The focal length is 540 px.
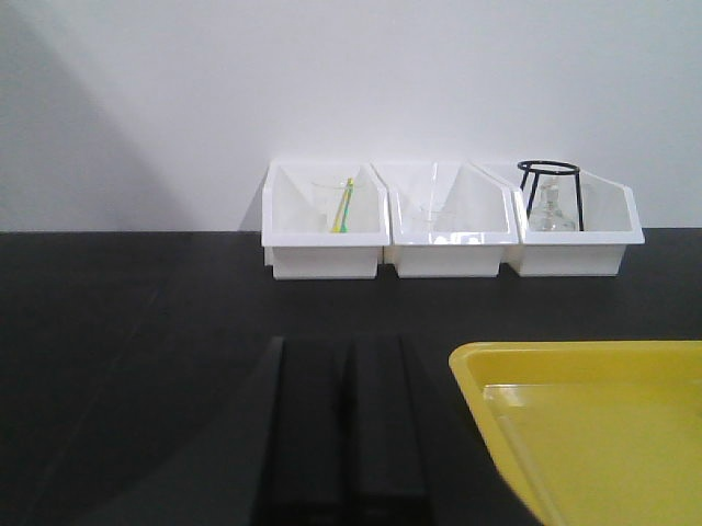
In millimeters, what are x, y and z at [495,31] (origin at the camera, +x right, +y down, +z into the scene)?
(233, -317, 815)

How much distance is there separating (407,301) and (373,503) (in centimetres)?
57.2

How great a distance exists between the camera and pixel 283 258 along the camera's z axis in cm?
67.7

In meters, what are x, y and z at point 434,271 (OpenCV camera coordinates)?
(0.124, 0.038, 0.701)

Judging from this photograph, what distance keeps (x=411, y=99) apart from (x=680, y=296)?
0.453 m

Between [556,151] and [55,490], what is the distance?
32.13 inches

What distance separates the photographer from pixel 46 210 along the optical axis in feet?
2.790

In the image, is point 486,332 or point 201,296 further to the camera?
point 201,296

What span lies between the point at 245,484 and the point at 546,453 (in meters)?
0.388

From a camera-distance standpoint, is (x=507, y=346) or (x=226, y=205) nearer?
(x=507, y=346)

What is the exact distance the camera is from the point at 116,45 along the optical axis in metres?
0.781

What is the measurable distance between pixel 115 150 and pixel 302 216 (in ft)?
0.984

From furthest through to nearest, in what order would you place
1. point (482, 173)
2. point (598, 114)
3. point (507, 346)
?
point (598, 114), point (482, 173), point (507, 346)

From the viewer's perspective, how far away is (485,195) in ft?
2.482

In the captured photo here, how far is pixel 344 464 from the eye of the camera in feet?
0.260

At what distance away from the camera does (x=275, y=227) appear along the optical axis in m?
0.676

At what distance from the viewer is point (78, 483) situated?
0.364m

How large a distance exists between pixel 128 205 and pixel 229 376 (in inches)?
18.72

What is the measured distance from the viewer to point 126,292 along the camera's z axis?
65.2 centimetres

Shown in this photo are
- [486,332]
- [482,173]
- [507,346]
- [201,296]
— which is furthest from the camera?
[482,173]

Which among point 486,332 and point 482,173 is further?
point 482,173

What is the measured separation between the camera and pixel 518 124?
0.866 metres

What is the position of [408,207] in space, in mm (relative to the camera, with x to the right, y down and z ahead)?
(113, -56, 881)
